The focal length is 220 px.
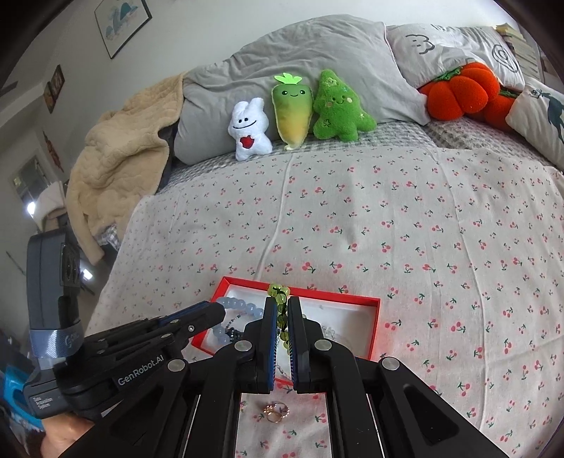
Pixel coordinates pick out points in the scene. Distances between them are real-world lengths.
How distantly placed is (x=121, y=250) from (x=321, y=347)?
73.7cm

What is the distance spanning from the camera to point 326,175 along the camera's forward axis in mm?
360

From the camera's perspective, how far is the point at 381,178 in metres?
0.318

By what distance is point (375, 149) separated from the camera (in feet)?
1.193

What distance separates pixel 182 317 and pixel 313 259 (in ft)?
0.598

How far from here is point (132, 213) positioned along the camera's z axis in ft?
2.041

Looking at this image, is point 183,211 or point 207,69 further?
point 207,69

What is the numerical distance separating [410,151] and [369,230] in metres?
0.207

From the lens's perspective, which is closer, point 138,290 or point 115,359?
point 115,359

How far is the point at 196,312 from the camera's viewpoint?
154 mm

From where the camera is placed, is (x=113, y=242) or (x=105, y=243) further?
(x=105, y=243)

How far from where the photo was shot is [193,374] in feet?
0.208

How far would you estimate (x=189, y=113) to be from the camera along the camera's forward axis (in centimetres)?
62.5

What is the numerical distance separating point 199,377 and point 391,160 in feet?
1.312

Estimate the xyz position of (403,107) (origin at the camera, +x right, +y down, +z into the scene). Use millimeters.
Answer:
(353, -413, 470)

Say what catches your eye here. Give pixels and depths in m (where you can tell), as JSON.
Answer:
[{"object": "pale blue bead bracelet", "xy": [240, 308]}, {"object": "dark bead bracelet", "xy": [234, 333]}, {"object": "beige blanket", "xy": [116, 155], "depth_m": 0.621}, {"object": "green bead bracelet", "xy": [280, 307]}, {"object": "red jewelry box", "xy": [367, 338], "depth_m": 0.170}]

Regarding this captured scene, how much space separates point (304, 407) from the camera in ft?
0.572

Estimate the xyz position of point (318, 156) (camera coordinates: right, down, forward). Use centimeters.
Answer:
(7.0, -18.2, 40.2)
